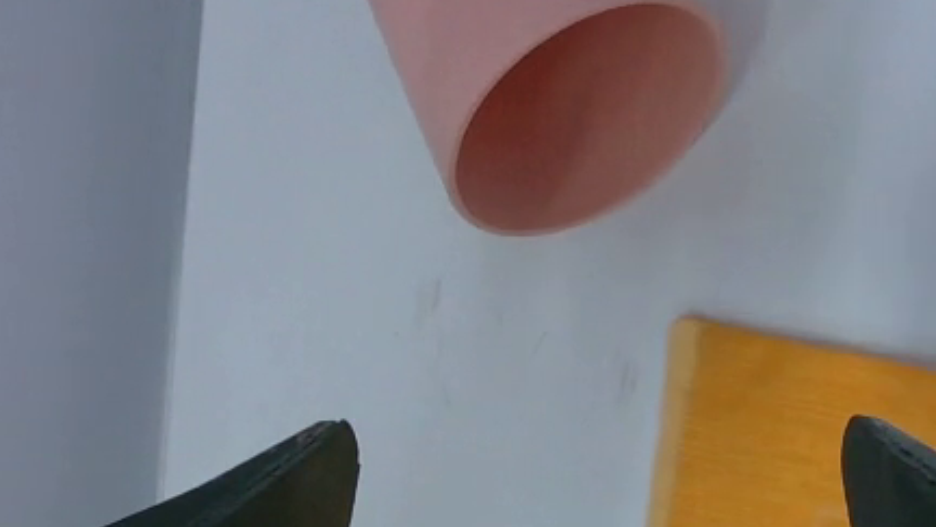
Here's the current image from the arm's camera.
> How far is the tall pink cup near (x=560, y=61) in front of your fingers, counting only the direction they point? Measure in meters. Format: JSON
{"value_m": 0.168}
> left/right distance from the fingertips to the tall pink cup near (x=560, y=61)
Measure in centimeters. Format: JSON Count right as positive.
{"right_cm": -1.3}
